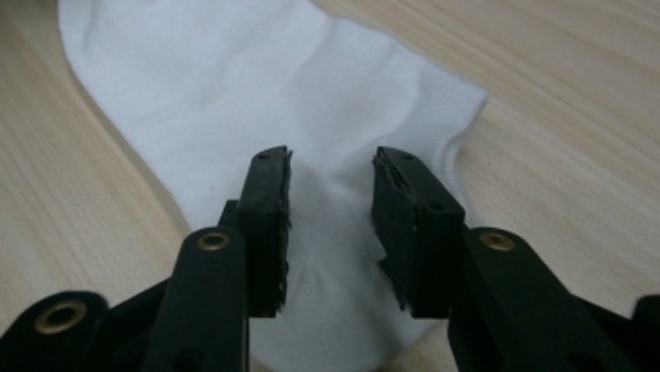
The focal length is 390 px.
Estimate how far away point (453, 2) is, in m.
0.147
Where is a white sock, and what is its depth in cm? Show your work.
Position in the image: (224, 74)
Opposite edges: (173, 194), (405, 48)
Size in the image = sqrt((405 - 173)**2 + (194 - 48)**2) = 274 px
Real size ~ 8.2 cm
Distance from the camera = focal length * real size / size in the image = 390 * 8.2 / 274 = 11.7 cm
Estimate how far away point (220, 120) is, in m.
0.116
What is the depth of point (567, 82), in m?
0.129
